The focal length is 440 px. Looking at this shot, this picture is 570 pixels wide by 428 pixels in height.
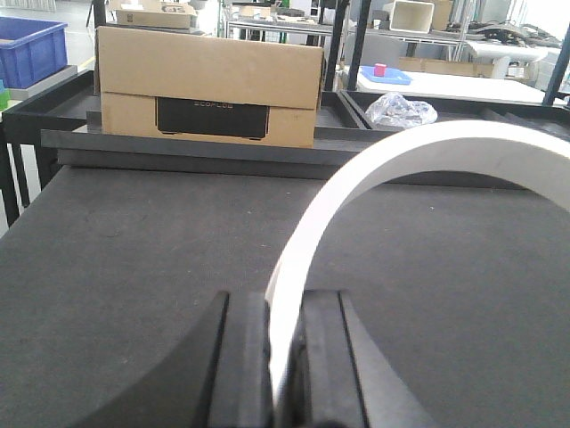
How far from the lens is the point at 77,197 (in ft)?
2.788

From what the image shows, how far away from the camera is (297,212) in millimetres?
873

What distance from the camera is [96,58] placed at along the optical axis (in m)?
0.910

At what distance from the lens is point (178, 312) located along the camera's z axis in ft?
1.968

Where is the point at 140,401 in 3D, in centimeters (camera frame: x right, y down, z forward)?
(-2.1, 3.2, 7.0)

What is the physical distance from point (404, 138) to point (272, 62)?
802 millimetres

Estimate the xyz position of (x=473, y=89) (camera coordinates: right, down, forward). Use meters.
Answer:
(1.053, -0.558, 2.350)

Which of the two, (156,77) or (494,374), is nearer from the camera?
(494,374)

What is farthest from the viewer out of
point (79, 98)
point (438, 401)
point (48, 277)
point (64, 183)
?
point (79, 98)

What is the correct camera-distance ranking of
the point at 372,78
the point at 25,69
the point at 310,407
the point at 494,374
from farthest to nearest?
the point at 372,78 > the point at 25,69 > the point at 494,374 > the point at 310,407

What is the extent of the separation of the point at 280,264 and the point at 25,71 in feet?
5.237

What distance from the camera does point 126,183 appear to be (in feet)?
3.015

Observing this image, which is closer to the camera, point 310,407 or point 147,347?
point 310,407

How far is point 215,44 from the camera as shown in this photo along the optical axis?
2.933 ft

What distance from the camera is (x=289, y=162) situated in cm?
99.6

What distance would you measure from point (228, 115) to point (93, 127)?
16.42 inches

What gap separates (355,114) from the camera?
5.483 ft

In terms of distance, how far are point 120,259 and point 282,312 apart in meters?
0.645

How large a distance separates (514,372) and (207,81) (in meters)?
0.733

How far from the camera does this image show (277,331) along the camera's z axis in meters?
0.091

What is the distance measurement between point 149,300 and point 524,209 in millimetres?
826

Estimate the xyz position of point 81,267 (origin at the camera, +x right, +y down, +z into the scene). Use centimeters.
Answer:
(-28.9, 10.8, 66.9)

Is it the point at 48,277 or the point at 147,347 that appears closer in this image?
the point at 147,347
